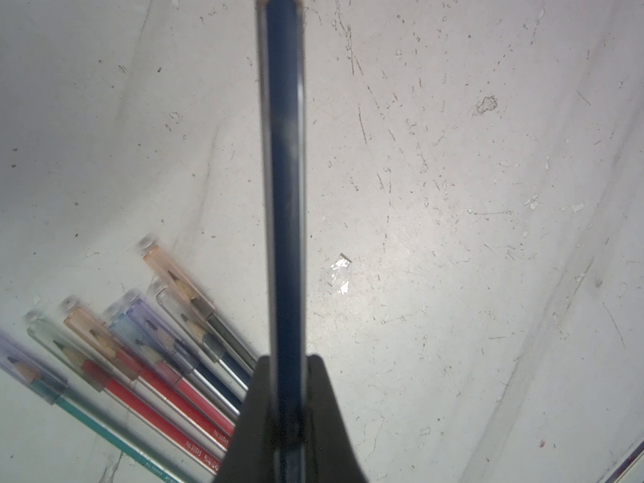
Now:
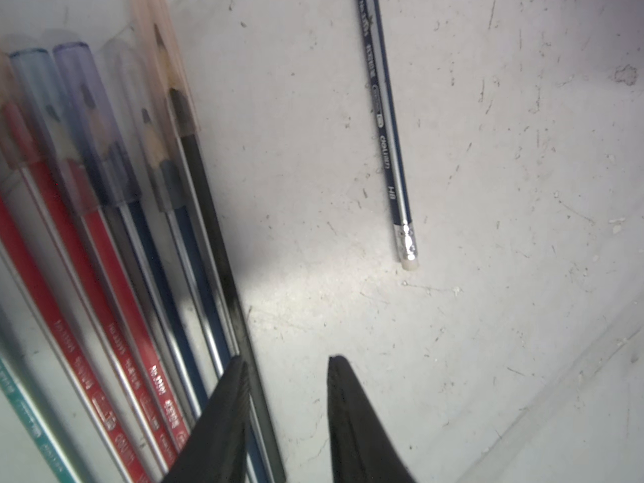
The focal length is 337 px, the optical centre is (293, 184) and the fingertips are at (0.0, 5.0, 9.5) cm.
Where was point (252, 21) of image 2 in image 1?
[217, 231]
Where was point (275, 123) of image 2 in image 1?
[255, 279]
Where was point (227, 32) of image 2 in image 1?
[206, 245]
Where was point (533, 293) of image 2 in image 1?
[484, 281]
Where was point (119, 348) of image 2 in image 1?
[223, 440]
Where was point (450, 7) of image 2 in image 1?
[333, 148]
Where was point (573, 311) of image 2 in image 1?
[525, 277]
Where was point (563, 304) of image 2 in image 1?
[514, 276]
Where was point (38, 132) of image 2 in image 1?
[137, 356]
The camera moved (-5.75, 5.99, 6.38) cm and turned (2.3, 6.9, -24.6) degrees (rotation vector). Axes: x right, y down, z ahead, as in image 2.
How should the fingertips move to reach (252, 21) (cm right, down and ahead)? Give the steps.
Match in image 1: (217, 231)
Lens distortion: small, but non-square pixels can throw off triangulation
Depth ≈ 11.6 cm
Right of the camera ≈ -1.4 cm
Down from the camera ≈ -5.3 cm
Offset = (right, down, depth) − fingertips = (-1.4, -5.3, 11.6) − (0.0, 5.0, 9.5) = (-1.4, -10.3, 2.1) cm
Would closing now pinch that exact spot? no
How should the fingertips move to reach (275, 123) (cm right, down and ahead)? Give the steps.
Match in image 1: (255, 279)
Lens distortion: small, but non-square pixels can throw off triangulation
Depth ≈ 12.3 cm
Right of the camera = (x − centre x) × depth / focal length = (275 − 293) × 12.3 / 337 = -0.7 cm
Down from the camera = (y − centre y) × depth / focal length = (123 − 184) × 12.3 / 337 = -2.2 cm
Offset = (right, down, depth) − fingertips = (-0.7, -2.2, 12.3) − (0.0, 5.0, 9.5) = (-0.7, -7.2, 2.8) cm
Would closing now pinch that exact spot? no
